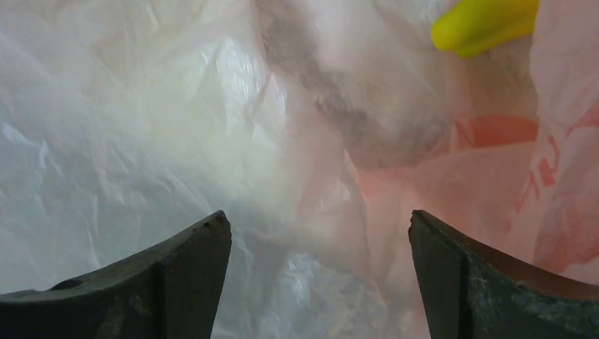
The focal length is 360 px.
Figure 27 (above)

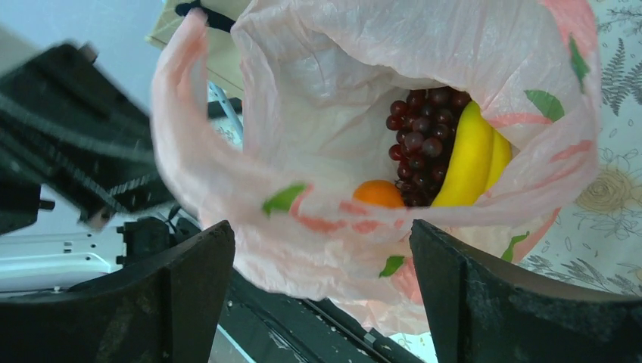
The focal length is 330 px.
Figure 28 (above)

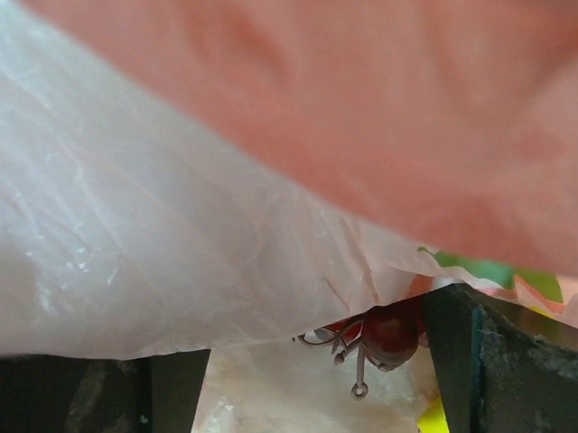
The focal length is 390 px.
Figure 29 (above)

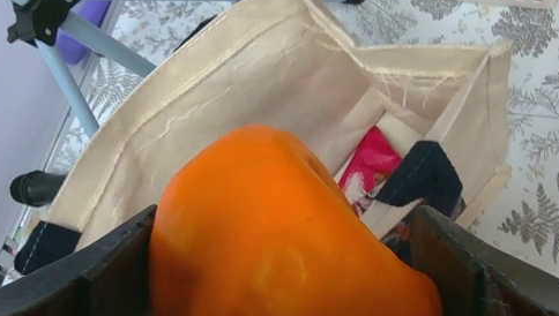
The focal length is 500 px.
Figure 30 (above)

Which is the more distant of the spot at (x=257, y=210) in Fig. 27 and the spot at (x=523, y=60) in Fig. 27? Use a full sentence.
Out of the spot at (x=257, y=210) in Fig. 27 and the spot at (x=523, y=60) in Fig. 27, the one further from the camera is the spot at (x=257, y=210) in Fig. 27.

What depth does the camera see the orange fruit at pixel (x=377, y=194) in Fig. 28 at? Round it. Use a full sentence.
The orange fruit at pixel (x=377, y=194) in Fig. 28 sits 35 cm from the camera.

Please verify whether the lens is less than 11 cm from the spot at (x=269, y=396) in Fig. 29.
No.

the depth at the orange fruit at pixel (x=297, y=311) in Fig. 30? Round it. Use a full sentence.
The orange fruit at pixel (x=297, y=311) in Fig. 30 is at a depth of 10 cm.

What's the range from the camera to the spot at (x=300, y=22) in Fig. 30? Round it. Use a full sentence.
From where the picture was taken, the spot at (x=300, y=22) in Fig. 30 is about 32 cm away.

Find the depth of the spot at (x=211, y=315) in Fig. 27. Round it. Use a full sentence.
The spot at (x=211, y=315) in Fig. 27 sits 13 cm from the camera.

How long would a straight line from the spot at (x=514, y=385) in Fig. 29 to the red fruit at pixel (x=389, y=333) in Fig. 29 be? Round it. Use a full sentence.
The segment joining the spot at (x=514, y=385) in Fig. 29 and the red fruit at pixel (x=389, y=333) in Fig. 29 has a length of 7 cm.

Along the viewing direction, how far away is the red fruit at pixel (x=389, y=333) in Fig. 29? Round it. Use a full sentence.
The image puts the red fruit at pixel (x=389, y=333) in Fig. 29 at a depth of 14 cm.

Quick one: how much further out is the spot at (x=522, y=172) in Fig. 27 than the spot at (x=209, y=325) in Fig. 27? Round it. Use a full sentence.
Subtracting the depth of the spot at (x=209, y=325) in Fig. 27 from that of the spot at (x=522, y=172) in Fig. 27 gives 3 cm.

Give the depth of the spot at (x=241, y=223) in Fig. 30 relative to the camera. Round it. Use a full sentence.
From the look of it, the spot at (x=241, y=223) in Fig. 30 is 11 cm from the camera.

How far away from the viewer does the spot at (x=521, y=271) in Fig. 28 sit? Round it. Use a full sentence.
The distance from the camera to the spot at (x=521, y=271) in Fig. 28 is 8 cm.

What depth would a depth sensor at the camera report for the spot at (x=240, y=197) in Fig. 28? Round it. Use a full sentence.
The estimated depth of the spot at (x=240, y=197) in Fig. 28 from the camera is 16 cm.

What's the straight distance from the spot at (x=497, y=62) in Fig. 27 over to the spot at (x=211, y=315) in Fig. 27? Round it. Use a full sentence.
A straight line from the spot at (x=497, y=62) in Fig. 27 to the spot at (x=211, y=315) in Fig. 27 would be 16 cm long.

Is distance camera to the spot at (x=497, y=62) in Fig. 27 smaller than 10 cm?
No.

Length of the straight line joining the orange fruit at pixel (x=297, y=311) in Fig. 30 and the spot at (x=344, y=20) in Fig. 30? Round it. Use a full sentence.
From the orange fruit at pixel (x=297, y=311) in Fig. 30 to the spot at (x=344, y=20) in Fig. 30 it is 50 cm.

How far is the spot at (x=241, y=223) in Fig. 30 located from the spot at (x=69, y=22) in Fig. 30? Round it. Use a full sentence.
The vector from the spot at (x=241, y=223) in Fig. 30 to the spot at (x=69, y=22) in Fig. 30 has a length of 37 cm.

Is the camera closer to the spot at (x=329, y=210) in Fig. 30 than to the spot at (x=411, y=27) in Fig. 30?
Yes.

